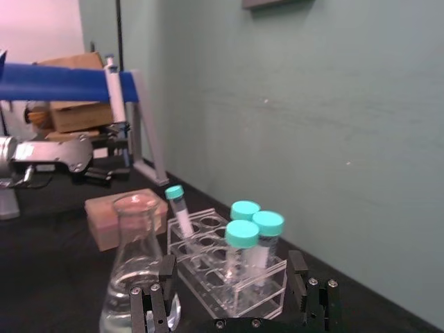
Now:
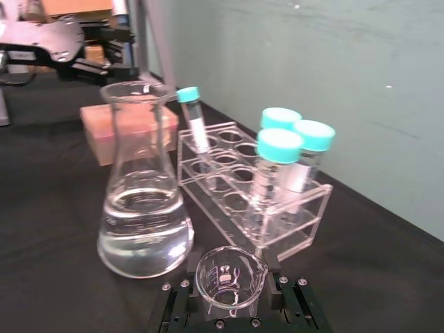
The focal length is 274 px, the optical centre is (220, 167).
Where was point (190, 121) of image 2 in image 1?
[177, 213]
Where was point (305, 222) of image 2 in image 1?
[273, 292]
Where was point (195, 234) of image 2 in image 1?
[182, 310]
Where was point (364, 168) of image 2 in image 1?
[342, 236]
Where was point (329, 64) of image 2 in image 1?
[298, 146]
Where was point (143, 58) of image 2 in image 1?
[138, 148]
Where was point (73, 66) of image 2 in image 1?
[85, 174]
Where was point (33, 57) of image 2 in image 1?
[54, 168]
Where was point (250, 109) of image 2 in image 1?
[235, 185]
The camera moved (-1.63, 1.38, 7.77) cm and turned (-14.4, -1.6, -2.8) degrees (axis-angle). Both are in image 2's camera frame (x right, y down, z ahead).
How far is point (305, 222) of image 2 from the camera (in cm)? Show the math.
Match in image 1: (273, 292)
Lens distortion: small
Without the rotation = (273, 292) rotated by (14.4, 1.6, 2.8) degrees = (272, 219)
Shift in x = 272 - 305 = -33 px
Pixels from centre = 272 - 220 = 52 px
Depth = (focal length * move right - pixels from centre * move ahead) / shift = (274 * (-1.63) - 52 * 7.77) / (-33) = (-446.62 - 404.04) / (-33) = -850.66 / (-33) = 25.8 cm
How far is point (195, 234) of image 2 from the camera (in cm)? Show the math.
Match in image 1: (182, 310)
Lens distortion: small
Without the rotation = (182, 310) rotated by (14.4, 1.6, 2.8) degrees = (188, 229)
Shift in x = 188 - 195 = -7 px, too small to triangulate
Depth by eye: about 28.0 cm
